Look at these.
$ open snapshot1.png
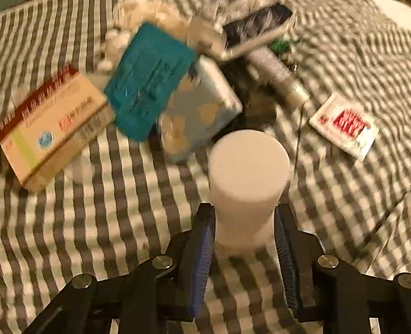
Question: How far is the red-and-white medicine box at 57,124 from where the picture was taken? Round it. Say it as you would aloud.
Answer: nineteen centimetres

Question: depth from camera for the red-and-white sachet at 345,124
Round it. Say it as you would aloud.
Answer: twenty-two centimetres

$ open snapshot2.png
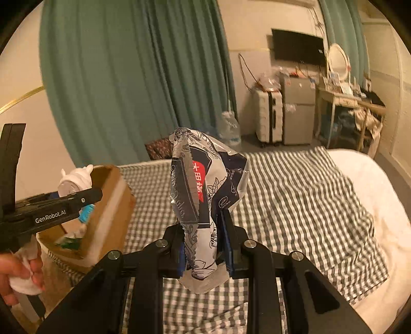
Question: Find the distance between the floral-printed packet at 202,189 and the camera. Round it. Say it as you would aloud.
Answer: nine centimetres

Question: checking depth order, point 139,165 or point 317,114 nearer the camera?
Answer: point 139,165

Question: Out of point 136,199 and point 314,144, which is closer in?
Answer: point 136,199

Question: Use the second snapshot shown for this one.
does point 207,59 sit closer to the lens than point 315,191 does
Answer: no

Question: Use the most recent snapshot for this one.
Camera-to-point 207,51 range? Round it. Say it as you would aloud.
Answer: one hundred fifty-one centimetres

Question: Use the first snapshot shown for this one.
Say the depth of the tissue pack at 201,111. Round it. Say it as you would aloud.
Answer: nineteen centimetres

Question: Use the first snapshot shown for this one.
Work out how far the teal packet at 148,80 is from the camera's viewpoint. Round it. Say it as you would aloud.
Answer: twenty-one centimetres

